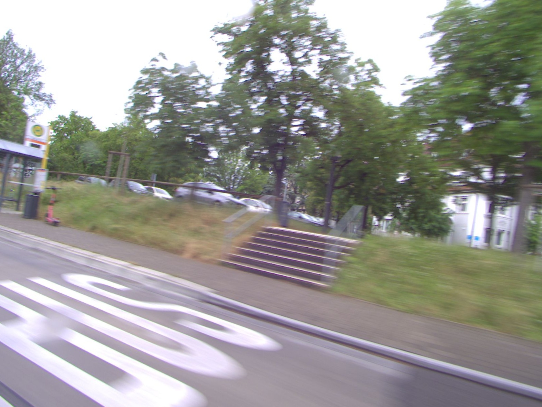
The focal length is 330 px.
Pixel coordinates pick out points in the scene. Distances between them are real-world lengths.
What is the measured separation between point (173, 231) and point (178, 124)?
3.13 meters

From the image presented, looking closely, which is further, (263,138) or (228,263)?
(263,138)

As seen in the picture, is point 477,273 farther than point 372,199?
No

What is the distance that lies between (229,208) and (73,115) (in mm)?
55721

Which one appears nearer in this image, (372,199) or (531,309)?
(531,309)

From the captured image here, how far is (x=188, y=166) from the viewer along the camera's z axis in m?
10.3

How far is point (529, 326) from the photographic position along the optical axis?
19.0 ft

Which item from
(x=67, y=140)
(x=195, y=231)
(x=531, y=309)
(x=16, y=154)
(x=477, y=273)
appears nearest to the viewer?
(x=531, y=309)

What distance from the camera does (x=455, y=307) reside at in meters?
6.38

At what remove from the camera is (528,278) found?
7.31 meters

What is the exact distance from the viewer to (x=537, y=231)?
34.6 meters

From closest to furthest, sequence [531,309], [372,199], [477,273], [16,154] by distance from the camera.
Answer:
[531,309] → [477,273] → [16,154] → [372,199]

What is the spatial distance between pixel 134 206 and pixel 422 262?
9559 mm

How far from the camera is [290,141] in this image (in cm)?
1334

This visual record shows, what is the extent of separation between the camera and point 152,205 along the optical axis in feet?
38.8

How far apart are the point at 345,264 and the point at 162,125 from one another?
8395 mm

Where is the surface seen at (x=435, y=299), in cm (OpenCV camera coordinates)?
(317, 178, 657)

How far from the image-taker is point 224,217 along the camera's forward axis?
10.3 m

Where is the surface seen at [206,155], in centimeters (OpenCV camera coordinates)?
(-211, -151, 1086)

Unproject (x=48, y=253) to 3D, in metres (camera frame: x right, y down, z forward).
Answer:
(-5.01, 1.08, 7.24)

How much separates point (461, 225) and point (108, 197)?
129 feet

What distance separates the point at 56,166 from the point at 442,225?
150 feet

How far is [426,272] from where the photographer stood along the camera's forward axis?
24.4 ft
